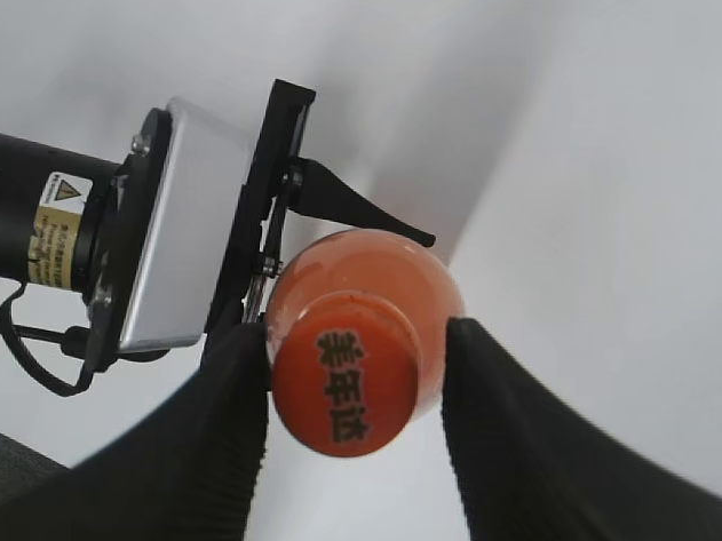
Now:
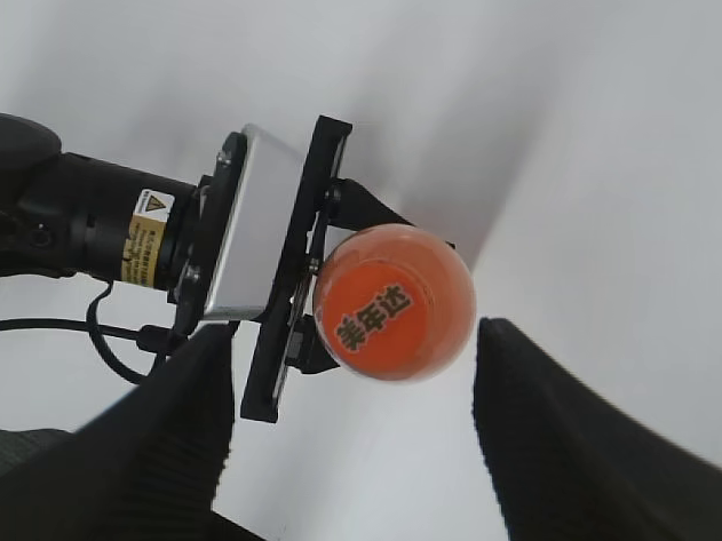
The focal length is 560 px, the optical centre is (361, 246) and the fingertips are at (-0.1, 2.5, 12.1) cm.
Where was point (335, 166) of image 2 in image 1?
[296, 141]
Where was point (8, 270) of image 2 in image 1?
out of view
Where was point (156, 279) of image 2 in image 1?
[73, 282]
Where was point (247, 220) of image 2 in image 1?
[174, 227]
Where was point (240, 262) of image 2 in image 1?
[166, 283]
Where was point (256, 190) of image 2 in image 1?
[185, 189]
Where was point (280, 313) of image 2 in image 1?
[231, 319]
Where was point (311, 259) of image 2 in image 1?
[265, 258]
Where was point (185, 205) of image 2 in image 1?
[106, 192]
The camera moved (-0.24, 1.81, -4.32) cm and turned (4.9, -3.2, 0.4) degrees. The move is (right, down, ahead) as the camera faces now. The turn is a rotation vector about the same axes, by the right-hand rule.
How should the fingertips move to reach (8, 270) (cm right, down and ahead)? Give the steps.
Same point in image 1: out of view, so can't triangulate
Estimated depth ≈ 26.4 cm
Right of the camera = (x - centre x) × depth / focal length = (8 - 361) × 26.4 / 560 = -16.6 cm
Down from the camera = (y - centre y) × depth / focal length = (270 - 246) × 26.4 / 560 = 1.1 cm
From the fingertips = (right, down, depth) - fingertips = (-16.6, 1.1, 26.4) - (-0.1, 2.5, 12.1) = (-16.5, -1.4, 14.3) cm
Would closing now pinch that exact spot? no
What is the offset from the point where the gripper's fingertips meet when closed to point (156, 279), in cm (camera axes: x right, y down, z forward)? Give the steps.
Same point in image 1: (73, 282)
Lens distortion: small
Corrected for the turn = (73, 282) rotated by (-4.9, 3.2, -0.4) degrees = (109, 331)
Parallax in y = 331 - 279 = 52 px
Pixels from centre = 331 - 246 = 85 px
Depth = (focal length × move down - pixels from centre × move ahead) / parallax = (560 × 1.81 - 85 × (-4.32)) / 52 = (1013.6 - (-367.2)) / 52 = 1380.8 / 52 = 26.6 cm
Right of the camera = (x - centre x) × depth / focal length = (156 - 361) × 26.6 / 560 = -9.7 cm
Down from the camera = (y - centre y) × depth / focal length = (279 - 246) × 26.6 / 560 = 1.6 cm
From the fingertips = (right, down, depth) - fingertips = (-9.7, 1.6, 26.6) - (-0.1, 2.5, 12.1) = (-9.6, -0.9, 14.5) cm
Would closing now pinch that exact spot? no
